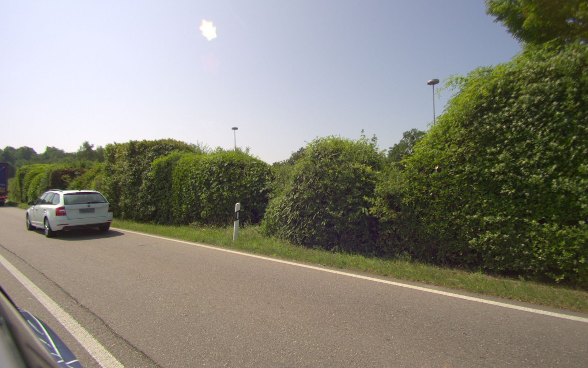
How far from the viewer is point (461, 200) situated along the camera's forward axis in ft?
16.5

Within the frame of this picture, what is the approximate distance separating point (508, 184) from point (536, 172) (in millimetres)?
371

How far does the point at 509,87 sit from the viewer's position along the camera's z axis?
4.64 meters

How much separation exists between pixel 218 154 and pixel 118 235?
4.10 m

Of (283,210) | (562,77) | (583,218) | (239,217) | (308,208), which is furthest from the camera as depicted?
(239,217)

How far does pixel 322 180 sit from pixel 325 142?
38.8 inches

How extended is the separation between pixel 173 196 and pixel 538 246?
34.6 feet

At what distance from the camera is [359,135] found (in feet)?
24.1

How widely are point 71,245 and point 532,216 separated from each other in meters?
10.2

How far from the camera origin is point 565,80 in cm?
412

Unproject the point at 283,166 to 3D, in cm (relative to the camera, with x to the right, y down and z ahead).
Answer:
(-22, -52, 1027)

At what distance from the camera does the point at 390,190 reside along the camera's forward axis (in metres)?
5.77

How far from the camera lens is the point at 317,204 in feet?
22.5

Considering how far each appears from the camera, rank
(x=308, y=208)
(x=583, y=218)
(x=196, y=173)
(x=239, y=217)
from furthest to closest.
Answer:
(x=196, y=173) > (x=239, y=217) > (x=308, y=208) > (x=583, y=218)

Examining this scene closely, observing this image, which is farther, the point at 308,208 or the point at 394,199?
the point at 308,208

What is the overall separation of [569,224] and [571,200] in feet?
1.06

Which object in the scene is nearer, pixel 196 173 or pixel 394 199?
pixel 394 199

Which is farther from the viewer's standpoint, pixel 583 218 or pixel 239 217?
pixel 239 217

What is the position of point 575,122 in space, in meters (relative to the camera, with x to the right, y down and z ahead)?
(3.82, -0.78, 4.07)

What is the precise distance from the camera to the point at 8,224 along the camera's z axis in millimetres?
13777

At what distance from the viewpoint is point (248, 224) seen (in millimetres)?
9578

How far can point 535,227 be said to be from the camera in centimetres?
440

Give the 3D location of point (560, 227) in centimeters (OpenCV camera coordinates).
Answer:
(371, 59, 418)
